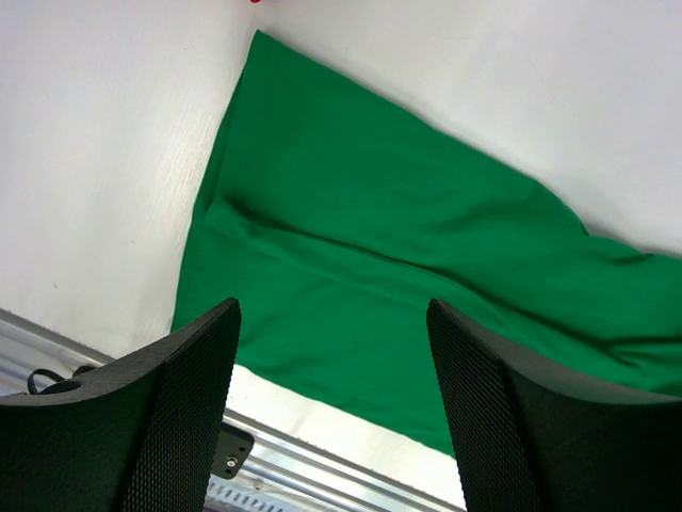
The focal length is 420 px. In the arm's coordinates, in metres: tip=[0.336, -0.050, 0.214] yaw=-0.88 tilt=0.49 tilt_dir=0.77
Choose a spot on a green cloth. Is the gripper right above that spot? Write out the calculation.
Green cloth: at (344, 213)
Spot straight below the gripper: (344, 187)
Error right in the image ≈ 0.000 m
Error up in the image ≈ -0.022 m
Image right, in the arm's axes = (cos(yaw), sin(yaw)) = (cos(-0.88), sin(-0.88)) = (0.637, -0.771)
Image up, in the arm's axes = (-sin(yaw), cos(yaw)) = (0.771, 0.637)
Move = error right × image right + error up × image up = 0.000 × (0.637, -0.771) + (-0.022) × (0.771, 0.637) = (-0.017, -0.014) m
Goal = tip + move = (0.336, -0.050) + (-0.017, -0.014) = (0.319, -0.064) m
Distance to move = √((-0.017)² + (-0.014)²) = 0.022 m
Lined up (within 0.02 m)? 0.022 ≥ 0.02, so no
